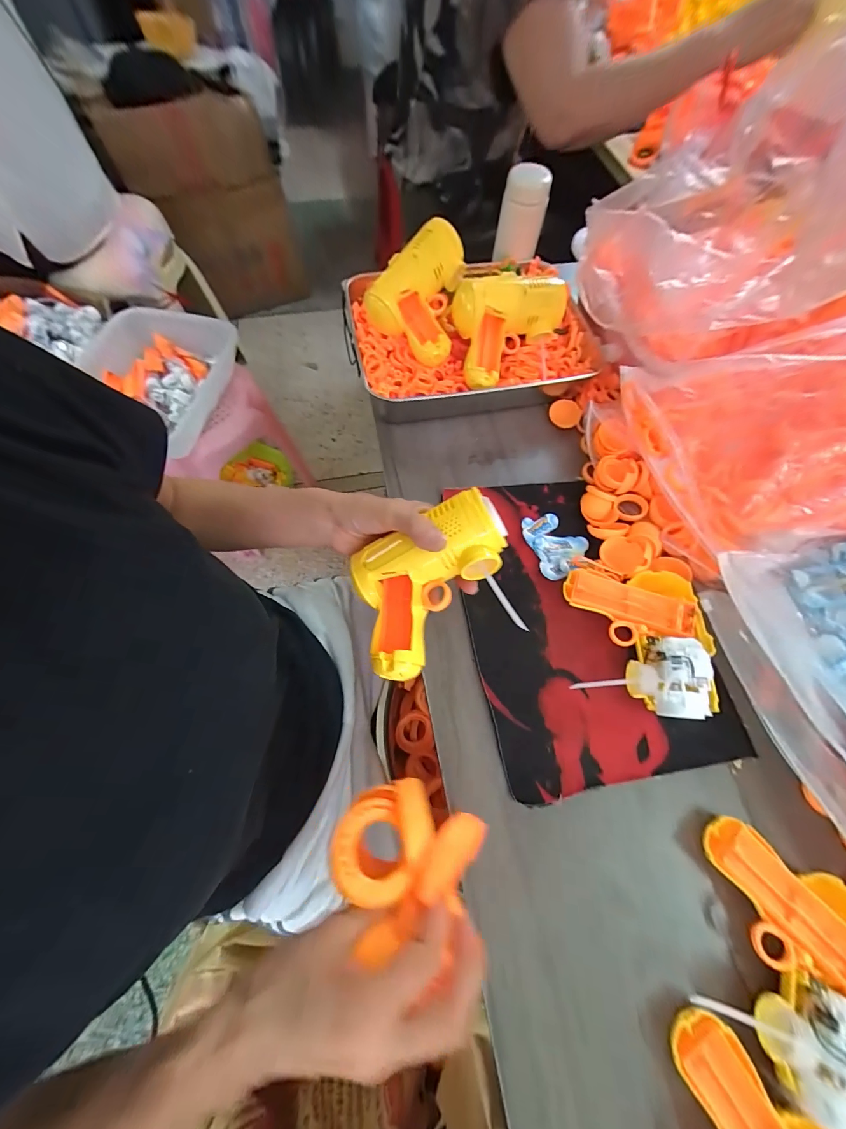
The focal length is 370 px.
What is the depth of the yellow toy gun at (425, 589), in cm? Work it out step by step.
Edge pixels: (361, 599), (501, 519)
True span ≈ 13.5 cm
Span in the image = √((501 − 361)² + (599 − 519)²) = 161 px
Distance from the camera = focal length × true span / span in the image = 370 × 13.5 / 161 = 31.0 cm
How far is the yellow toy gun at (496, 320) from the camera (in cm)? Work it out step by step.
Edge pixels: (496, 273), (496, 386)
True span ≈ 13.5 cm
Span in the image = 386 − 273 = 113 px
Distance from the camera = focal length × true span / span in the image = 370 × 13.5 / 113 = 44.2 cm
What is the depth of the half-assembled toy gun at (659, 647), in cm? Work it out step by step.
Edge pixels: (569, 573), (717, 711)
True span ≈ 19.6 cm
Span in the image = √((717 − 569)² + (711 − 573)²) = 202 px
Distance from the camera = focal length × true span / span in the image = 370 × 19.6 / 202 = 35.9 cm
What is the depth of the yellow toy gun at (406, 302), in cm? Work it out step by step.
Edge pixels: (433, 218), (432, 367)
True span ≈ 18.2 cm
Span in the image = √((433 − 432)² + (367 − 218)²) = 149 px
Distance from the camera = focal length × true span / span in the image = 370 × 18.2 / 149 = 45.2 cm
